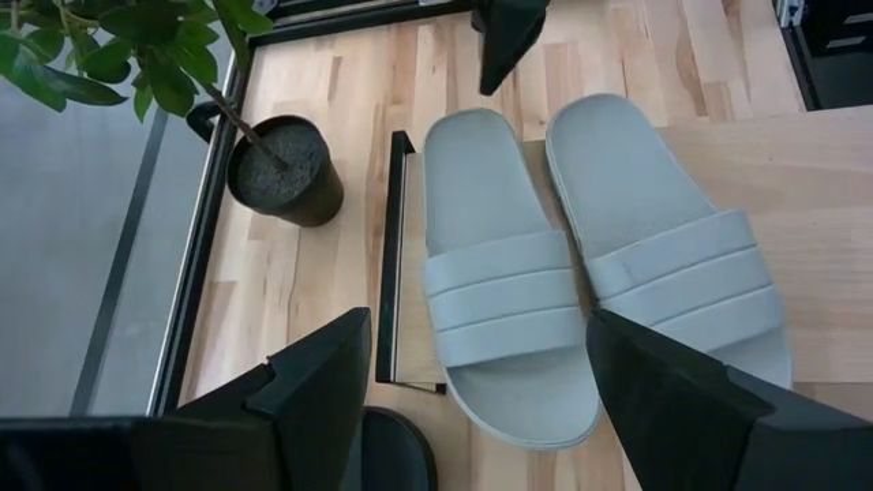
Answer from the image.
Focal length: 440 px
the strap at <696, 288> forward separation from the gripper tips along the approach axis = 13.7 cm
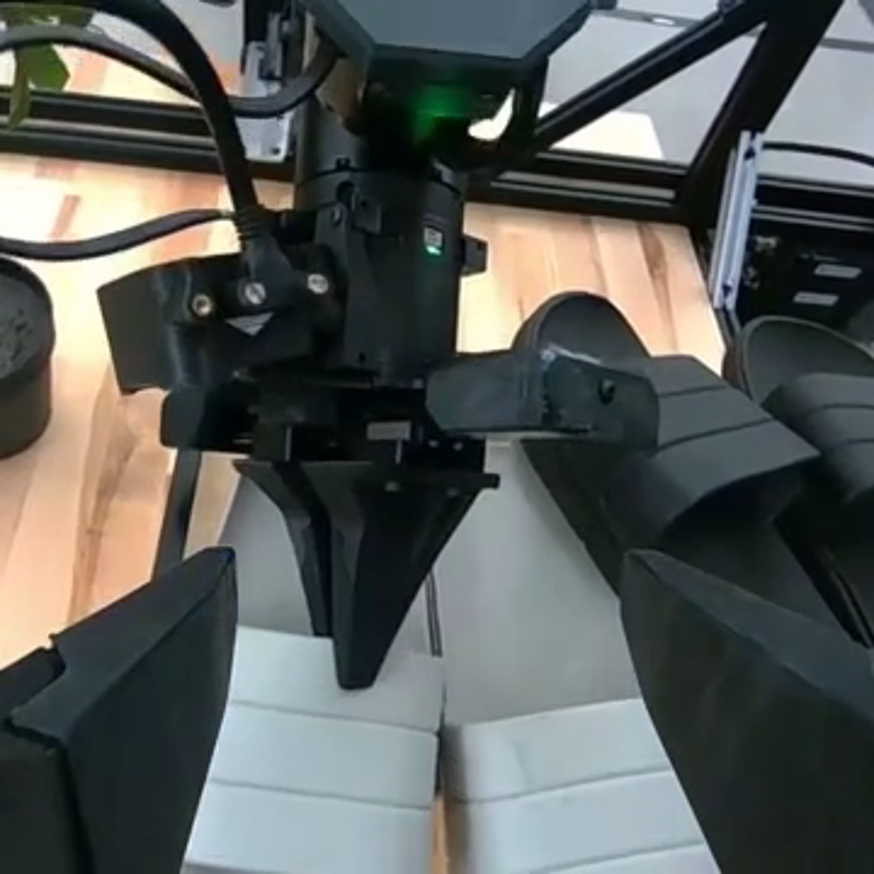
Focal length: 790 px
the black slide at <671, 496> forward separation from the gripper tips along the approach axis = 24.5 cm
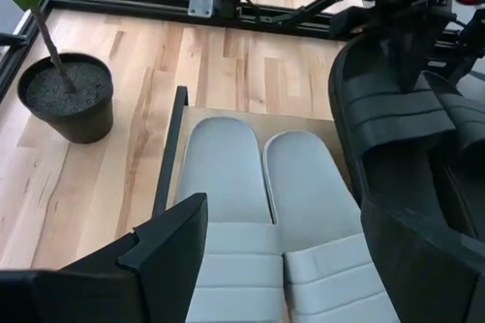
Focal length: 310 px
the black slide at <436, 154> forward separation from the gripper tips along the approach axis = 23.4 cm
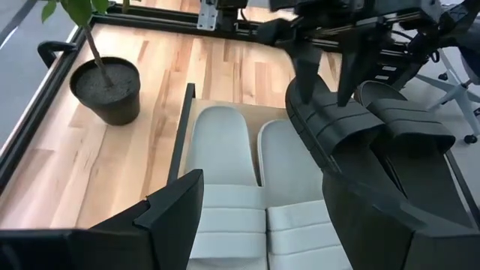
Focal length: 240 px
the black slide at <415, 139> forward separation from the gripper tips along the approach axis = 24.9 cm
